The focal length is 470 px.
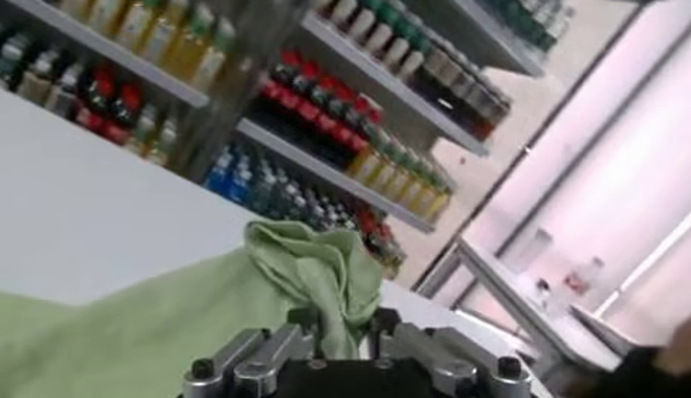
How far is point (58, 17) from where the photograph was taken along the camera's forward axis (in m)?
1.092

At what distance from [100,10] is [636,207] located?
3245 millimetres

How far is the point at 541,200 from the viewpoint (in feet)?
9.265

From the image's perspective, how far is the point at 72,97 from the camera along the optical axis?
46.89 inches

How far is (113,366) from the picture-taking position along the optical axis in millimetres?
261

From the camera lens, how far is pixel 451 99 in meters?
1.677

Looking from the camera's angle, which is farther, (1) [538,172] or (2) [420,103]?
(1) [538,172]

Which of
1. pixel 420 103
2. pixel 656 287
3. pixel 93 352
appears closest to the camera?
pixel 93 352

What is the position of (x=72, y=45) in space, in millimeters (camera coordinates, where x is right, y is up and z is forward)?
(-839, 471, 1366)

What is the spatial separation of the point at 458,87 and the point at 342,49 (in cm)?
46.4

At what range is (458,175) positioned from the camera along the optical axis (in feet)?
6.219

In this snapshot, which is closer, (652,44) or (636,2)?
(636,2)

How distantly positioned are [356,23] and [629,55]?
1.837m

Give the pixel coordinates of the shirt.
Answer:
(313, 258)

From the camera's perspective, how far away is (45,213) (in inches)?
13.48

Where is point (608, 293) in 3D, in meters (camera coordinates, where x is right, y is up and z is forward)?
(1.899, -0.684, 3.475)

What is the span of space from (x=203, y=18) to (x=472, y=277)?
2256 mm

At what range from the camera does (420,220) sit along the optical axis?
1.769m
